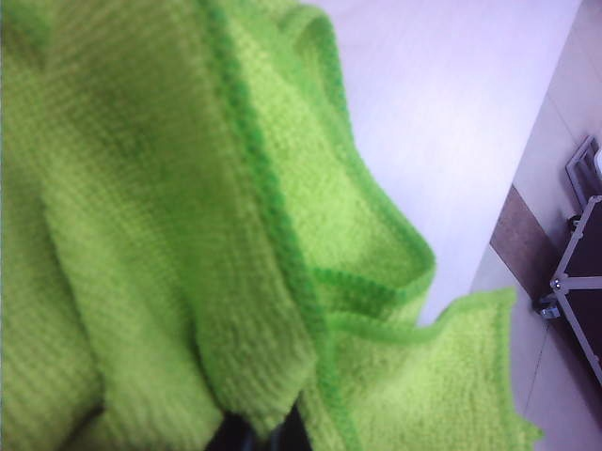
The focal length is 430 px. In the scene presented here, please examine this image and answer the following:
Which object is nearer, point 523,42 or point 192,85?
point 192,85

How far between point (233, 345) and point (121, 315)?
2.1 centimetres

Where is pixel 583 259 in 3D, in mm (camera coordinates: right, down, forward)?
(950, 115, 1485)

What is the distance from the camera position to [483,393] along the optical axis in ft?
0.40

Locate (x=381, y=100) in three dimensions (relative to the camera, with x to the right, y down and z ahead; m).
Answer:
(0.027, -0.047, 0.158)

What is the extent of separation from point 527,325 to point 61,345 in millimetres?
1703

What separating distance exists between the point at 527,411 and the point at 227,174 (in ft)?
5.58

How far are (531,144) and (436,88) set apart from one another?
1.82m

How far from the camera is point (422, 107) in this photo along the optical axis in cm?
17.2

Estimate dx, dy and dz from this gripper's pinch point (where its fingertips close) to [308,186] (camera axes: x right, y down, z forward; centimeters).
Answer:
(0.9, -4.7, 0.2)

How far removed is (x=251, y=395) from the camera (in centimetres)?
7.9

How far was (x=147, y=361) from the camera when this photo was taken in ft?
0.26

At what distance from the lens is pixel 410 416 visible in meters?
0.11

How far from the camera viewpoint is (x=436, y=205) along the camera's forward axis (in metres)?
0.17

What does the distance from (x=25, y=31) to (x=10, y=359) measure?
0.06 m

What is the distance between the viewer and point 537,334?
1.56 metres

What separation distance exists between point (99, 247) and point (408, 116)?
12.6 cm

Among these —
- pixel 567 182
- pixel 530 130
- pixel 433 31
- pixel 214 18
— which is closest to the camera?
pixel 214 18

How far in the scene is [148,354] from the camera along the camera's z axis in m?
0.08

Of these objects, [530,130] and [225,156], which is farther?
[530,130]

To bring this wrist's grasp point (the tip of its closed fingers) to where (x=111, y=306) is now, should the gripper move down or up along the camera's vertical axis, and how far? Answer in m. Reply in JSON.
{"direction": "up", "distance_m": 0.023}

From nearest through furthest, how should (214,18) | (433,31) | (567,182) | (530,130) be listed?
(214,18) < (433,31) < (530,130) < (567,182)

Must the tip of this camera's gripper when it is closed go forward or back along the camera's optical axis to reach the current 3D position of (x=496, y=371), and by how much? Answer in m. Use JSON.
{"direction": "forward", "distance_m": 0.029}

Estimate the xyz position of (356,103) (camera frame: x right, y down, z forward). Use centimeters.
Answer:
(1.7, -4.3, 15.0)

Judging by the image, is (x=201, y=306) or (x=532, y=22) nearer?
(x=201, y=306)

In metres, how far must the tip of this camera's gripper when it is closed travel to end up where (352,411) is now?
0.02

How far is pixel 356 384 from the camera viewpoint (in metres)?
0.10
